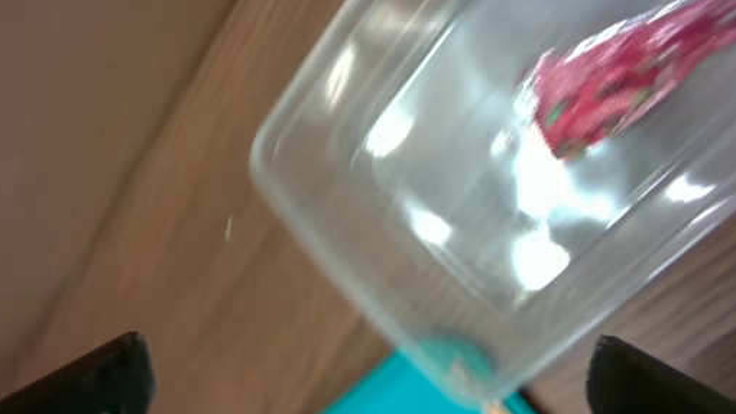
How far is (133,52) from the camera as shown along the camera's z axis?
366mm

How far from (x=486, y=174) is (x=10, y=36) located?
0.316m

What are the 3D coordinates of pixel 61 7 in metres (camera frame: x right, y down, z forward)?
(-0.200, -0.130, 0.298)

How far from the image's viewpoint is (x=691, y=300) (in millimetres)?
269

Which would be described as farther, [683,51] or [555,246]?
[555,246]

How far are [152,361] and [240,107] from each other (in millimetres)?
272

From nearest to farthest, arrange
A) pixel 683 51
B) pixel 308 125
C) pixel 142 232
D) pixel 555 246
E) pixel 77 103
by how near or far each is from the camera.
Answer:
pixel 683 51, pixel 555 246, pixel 308 125, pixel 77 103, pixel 142 232

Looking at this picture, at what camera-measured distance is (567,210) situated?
0.288 meters

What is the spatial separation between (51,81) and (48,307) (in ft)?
1.072

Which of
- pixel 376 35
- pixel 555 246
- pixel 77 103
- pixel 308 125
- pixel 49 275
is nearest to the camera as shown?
pixel 555 246

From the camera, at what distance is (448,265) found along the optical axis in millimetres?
328

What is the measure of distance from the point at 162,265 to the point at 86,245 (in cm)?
11.5

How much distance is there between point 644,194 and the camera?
0.272 meters

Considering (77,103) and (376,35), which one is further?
(77,103)

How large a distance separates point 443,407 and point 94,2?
1.218ft

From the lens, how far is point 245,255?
40.9 centimetres

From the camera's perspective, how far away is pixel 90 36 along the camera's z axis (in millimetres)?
329

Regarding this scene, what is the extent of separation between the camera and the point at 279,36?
37.5 cm

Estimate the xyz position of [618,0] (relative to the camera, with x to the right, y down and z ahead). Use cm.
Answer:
(14.4, -11.9, 26.4)

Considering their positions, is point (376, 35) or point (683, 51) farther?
point (376, 35)

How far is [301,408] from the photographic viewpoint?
1.303 ft

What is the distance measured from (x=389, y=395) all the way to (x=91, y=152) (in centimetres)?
32.9

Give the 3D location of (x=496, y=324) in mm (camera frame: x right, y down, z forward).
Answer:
(87, 79, 318)
